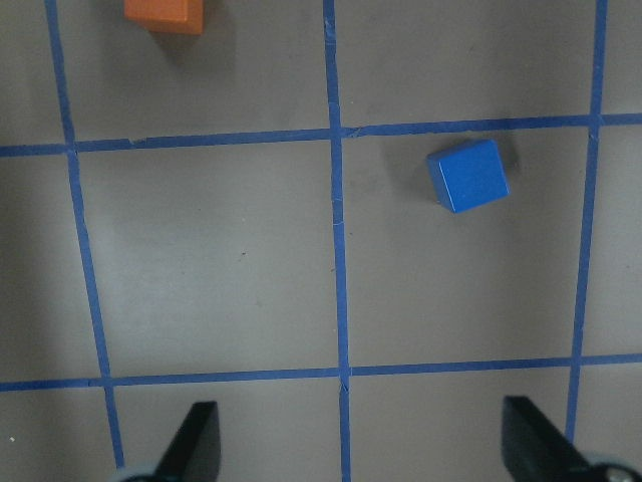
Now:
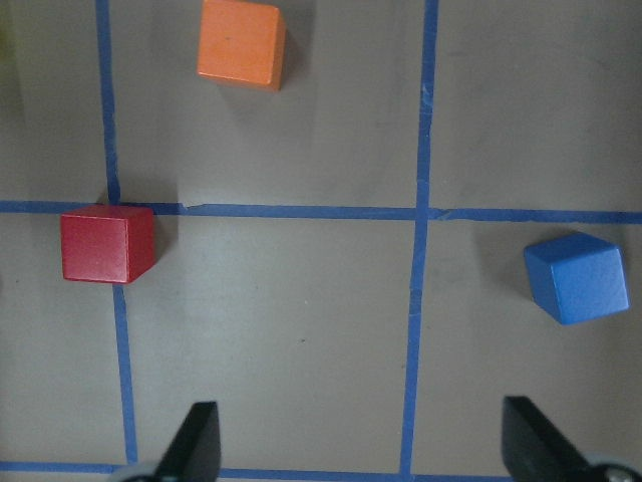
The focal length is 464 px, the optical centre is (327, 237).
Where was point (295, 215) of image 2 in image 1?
[226, 142]
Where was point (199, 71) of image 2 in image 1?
[126, 13]
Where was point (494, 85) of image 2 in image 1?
[385, 15]
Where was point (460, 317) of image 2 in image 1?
[378, 223]
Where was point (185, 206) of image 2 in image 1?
[131, 141]
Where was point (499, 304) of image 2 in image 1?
[410, 209]
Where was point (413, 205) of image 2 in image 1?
[327, 126]
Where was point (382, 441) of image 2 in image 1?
[322, 339]
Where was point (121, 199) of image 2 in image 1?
[76, 139]
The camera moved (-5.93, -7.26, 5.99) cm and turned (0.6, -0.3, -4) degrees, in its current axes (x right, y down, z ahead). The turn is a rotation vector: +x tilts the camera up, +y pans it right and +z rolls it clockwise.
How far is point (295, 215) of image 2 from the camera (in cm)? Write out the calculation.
Same point in image 1: (226, 142)
Lens distortion: small
With the camera's turn undone = (226, 142) rotated by (-0.6, 0.3, 4) degrees = (235, 140)
Disparity in y = 140 - 215 = -75 px
Pixels from centre = 140 - 237 = -97 px
Depth = (focal length · move down - pixels from centre · move ahead) / disparity = (464 · (-7.26) - (-97) · 5.99) / (-75) = (-3368.64 - (-581.03)) / (-75) = -2787.61 / (-75) = 37.2 cm
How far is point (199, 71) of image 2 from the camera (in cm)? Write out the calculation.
Same point in image 1: (126, 13)
Lens distortion: small
With the camera's turn undone = (126, 13) rotated by (-0.6, 0.3, 4) degrees = (146, 6)
Disparity in y = 6 - 71 = -65 px
Pixels from centre = 6 - 237 = -231 px
Depth = (focal length · move down - pixels from centre · move ahead) / disparity = (464 · (-7.26) - (-231) · 5.99) / (-65) = (-3368.64 - (-1383.69)) / (-65) = -1984.95 / (-65) = 30.5 cm
